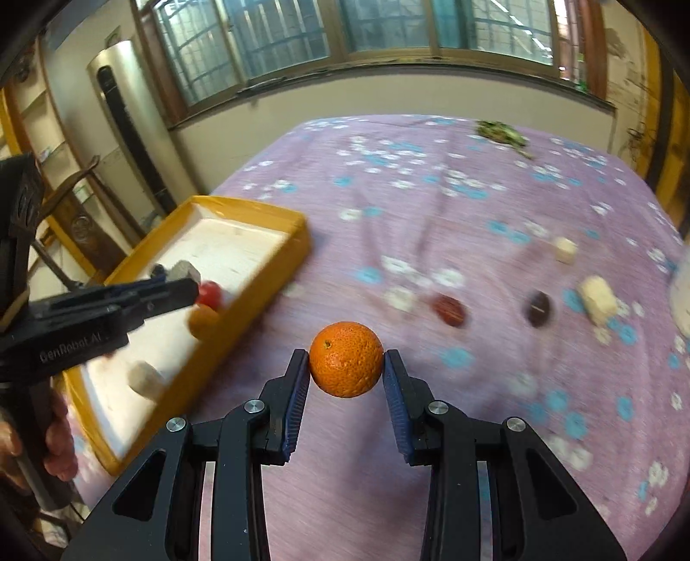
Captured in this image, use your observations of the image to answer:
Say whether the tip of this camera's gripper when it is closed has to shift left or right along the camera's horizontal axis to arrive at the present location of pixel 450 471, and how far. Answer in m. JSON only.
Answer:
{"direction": "right", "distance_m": 0.025}

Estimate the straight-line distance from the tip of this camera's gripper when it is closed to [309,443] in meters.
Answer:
0.076

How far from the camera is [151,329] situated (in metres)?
0.244

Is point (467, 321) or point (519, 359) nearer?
point (519, 359)

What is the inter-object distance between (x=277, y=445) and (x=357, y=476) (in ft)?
0.351

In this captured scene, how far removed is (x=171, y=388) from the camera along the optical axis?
0.158 m

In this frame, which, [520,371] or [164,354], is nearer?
[520,371]

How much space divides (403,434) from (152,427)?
19.0 centimetres

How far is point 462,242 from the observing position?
9.40 inches

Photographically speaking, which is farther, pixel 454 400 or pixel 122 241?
pixel 122 241

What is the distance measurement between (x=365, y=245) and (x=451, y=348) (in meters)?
0.132

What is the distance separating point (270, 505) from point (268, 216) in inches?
10.97

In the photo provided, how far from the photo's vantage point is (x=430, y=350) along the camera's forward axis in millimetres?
181

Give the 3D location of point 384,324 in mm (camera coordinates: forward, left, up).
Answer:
(203, -32, -28)

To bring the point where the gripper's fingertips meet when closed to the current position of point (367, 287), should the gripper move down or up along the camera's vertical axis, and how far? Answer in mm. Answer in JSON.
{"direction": "up", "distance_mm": 37}

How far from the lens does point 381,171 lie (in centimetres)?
36.1

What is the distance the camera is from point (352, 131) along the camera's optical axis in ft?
1.518

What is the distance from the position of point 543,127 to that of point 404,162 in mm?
1050

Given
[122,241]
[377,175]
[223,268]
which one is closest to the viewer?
[223,268]

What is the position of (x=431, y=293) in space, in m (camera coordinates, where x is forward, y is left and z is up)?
(0.209, -0.073, -0.005)

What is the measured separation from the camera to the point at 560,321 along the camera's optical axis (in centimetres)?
16.5

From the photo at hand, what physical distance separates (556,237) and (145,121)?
2.049 meters

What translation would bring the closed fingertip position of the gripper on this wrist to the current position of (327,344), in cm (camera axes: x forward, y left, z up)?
(-1.9, 0.8, 1.3)

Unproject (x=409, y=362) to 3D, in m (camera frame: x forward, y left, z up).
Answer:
(0.179, -0.048, -0.053)

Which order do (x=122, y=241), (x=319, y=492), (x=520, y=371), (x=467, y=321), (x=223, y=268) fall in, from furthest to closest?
1. (x=122, y=241)
2. (x=223, y=268)
3. (x=467, y=321)
4. (x=520, y=371)
5. (x=319, y=492)

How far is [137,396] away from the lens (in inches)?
7.53

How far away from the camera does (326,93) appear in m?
1.047
